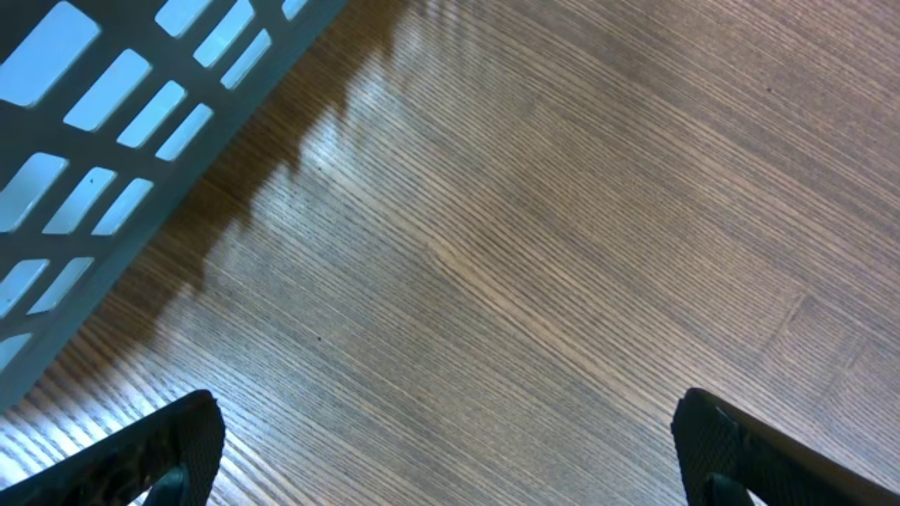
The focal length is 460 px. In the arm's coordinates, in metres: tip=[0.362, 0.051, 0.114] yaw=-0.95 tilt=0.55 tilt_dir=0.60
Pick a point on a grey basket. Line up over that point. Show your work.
Grey basket: pixel (138, 78)
Where the gripper would land: (446, 347)
Offset right in the picture ≈ -0.096 m
Offset up in the picture ≈ 0.091 m
Picture right, in the arm's axes = (cos(yaw), sin(yaw)) = (cos(-0.95), sin(-0.95)) = (0.582, -0.813)
Picture up, in the arm's axes = (-sin(yaw), cos(yaw)) = (0.813, 0.582)
Move = offset right × picture right + offset up × picture up = -0.096 × (0.582, -0.813) + 0.091 × (0.813, 0.582) = (0.018, 0.131) m
Target = tip + move = (0.362, 0.051) + (0.018, 0.131) = (0.380, 0.182) m
Length of the move = √(0.018² + 0.131²) = 0.132 m
Lined up to begin with (within 0.02 m)? 0.132 ≥ 0.02, so no
